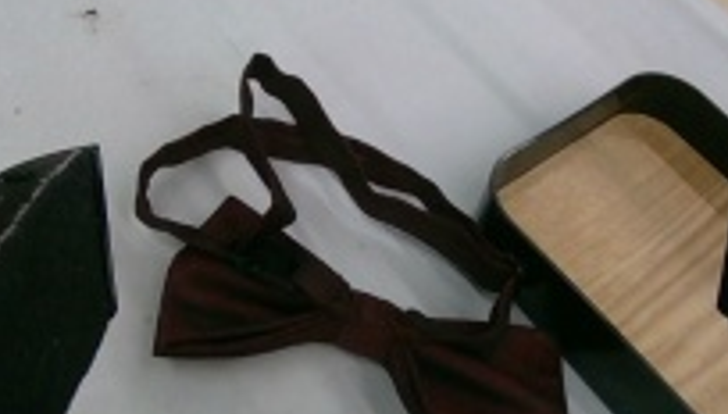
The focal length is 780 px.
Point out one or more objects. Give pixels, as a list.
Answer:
- bow tie (365, 347)

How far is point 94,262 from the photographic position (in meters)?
0.092

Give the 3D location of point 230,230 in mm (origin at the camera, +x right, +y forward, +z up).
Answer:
(-41, 236, -7)

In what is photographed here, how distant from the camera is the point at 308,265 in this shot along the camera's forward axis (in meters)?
0.227

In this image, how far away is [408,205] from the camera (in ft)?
0.807

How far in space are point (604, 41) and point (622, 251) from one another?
109 millimetres

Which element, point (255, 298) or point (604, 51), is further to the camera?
point (604, 51)

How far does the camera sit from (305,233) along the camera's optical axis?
255 millimetres

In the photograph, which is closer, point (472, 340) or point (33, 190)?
point (33, 190)

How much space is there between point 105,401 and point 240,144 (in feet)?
0.310

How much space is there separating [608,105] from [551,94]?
0.032m

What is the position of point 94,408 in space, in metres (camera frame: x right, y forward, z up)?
(-0.074, 0.215, -0.055)

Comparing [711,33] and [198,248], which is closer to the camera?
[198,248]

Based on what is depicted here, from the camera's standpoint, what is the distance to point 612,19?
335 mm

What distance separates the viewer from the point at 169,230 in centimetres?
23.0

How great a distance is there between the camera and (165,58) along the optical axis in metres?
0.284

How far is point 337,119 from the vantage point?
28.2cm

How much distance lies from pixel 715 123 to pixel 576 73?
2.34 inches
